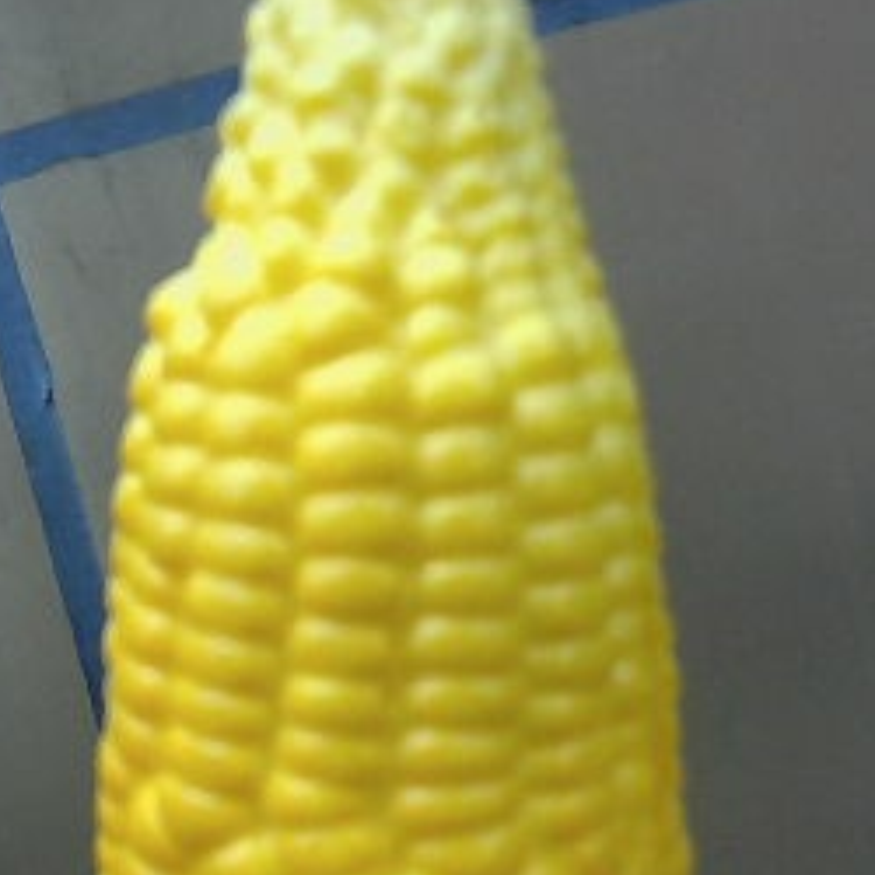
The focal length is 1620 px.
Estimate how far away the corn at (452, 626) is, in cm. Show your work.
Real size ≈ 3.8 cm
Edge pixels: (110, 626), (666, 626)
Apparent size = 666 - 110 = 556 px
Distance = focal length · real size / apparent size = 1620 · 3.8 / 556 = 11.1 cm
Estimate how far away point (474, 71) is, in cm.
10.4
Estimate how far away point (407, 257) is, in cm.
10.2
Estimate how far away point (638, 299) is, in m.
0.34
